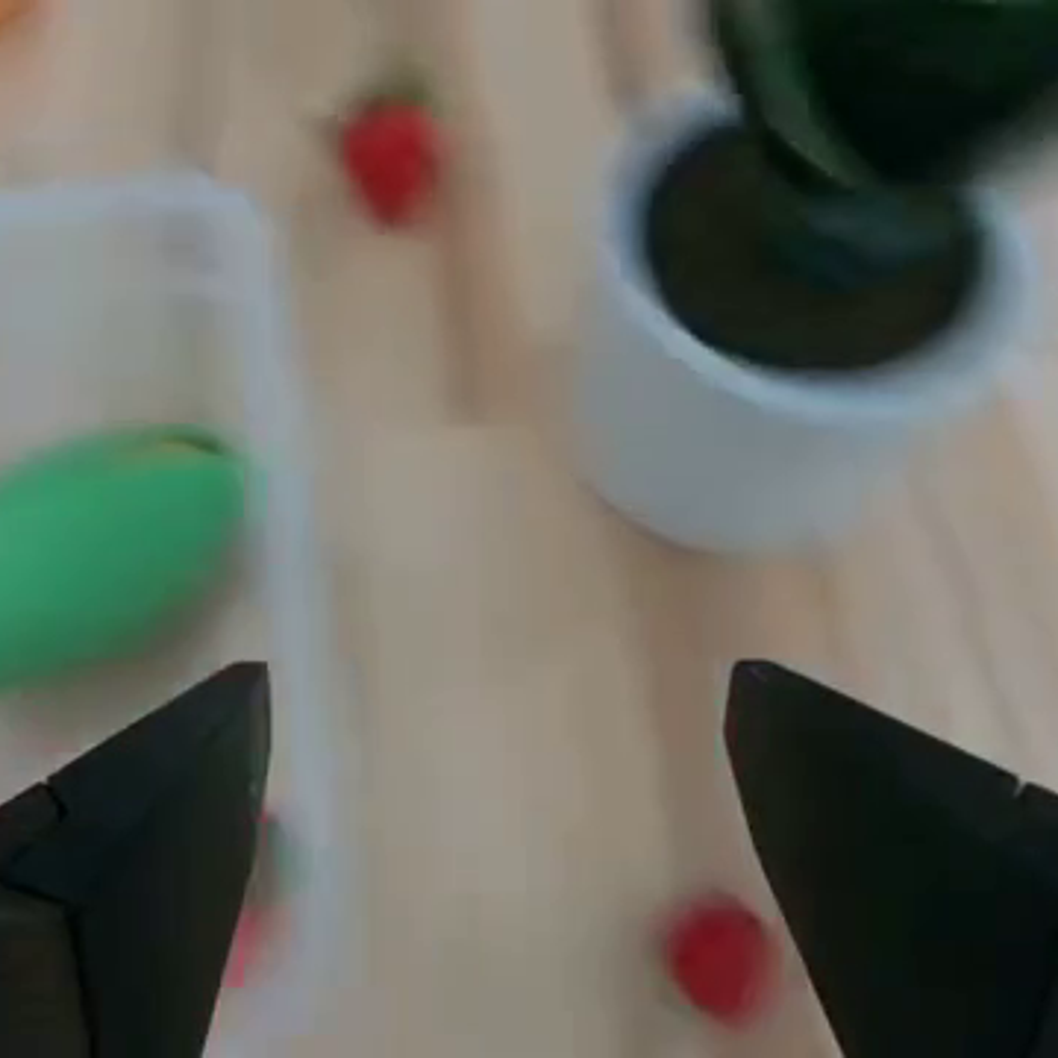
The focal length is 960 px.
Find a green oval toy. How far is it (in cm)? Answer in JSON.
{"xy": [74, 553], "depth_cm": 20.6}
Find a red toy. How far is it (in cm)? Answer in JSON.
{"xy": [721, 956], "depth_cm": 19.9}
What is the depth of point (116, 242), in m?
0.302
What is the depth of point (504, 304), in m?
0.292
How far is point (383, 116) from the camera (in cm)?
28.5
